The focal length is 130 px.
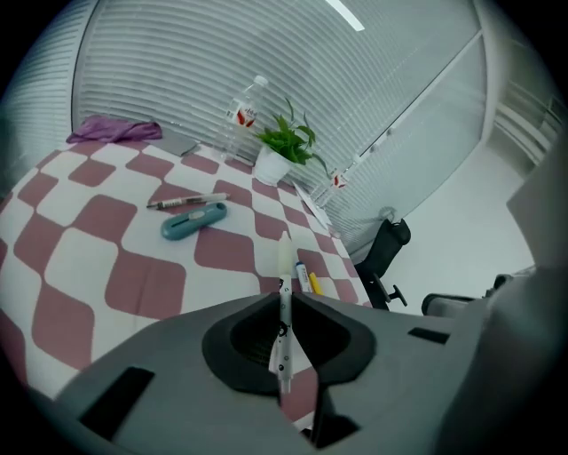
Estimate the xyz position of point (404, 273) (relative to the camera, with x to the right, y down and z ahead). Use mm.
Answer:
(1248, 481, 1076)

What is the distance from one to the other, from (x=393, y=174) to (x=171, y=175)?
39.21 inches

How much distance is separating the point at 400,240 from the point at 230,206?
60.18 inches

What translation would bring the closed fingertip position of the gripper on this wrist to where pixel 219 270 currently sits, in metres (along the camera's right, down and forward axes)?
(-0.091, 0.002, 0.047)

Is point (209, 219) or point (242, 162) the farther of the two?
point (242, 162)

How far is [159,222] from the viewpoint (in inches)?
5.53

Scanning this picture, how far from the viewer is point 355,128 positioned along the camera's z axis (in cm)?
41.0

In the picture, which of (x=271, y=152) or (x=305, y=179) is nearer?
(x=271, y=152)

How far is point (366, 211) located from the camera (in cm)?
88.0

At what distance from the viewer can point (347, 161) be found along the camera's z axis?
39.8 cm

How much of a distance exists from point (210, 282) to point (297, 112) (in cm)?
49.1

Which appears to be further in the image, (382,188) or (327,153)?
(382,188)

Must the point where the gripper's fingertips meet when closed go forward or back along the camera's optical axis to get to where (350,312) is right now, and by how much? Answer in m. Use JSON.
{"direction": "back", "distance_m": 0.045}

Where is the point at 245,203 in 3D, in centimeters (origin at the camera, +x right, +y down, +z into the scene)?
(-8.2, -4.9, 27.2)

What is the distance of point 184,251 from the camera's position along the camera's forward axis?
14.3 centimetres

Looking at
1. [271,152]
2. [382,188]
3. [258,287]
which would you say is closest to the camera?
[258,287]

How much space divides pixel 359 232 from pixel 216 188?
4.030 feet

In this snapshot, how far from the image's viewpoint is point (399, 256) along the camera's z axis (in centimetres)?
114.3

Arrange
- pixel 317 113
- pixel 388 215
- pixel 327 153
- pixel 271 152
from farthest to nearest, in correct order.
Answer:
pixel 388 215 → pixel 327 153 → pixel 317 113 → pixel 271 152

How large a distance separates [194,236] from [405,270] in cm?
170.9

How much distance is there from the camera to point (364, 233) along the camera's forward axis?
3.853 feet

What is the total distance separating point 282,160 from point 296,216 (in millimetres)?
152

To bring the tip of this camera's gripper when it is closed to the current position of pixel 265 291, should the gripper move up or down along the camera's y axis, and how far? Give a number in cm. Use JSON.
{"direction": "down", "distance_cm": 3.7}

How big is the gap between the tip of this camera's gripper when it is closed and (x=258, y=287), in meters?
0.084

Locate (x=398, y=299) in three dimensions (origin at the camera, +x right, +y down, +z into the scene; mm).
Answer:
(1189, 757, 1033)

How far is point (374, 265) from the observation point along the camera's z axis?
1100 millimetres

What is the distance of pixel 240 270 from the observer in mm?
175
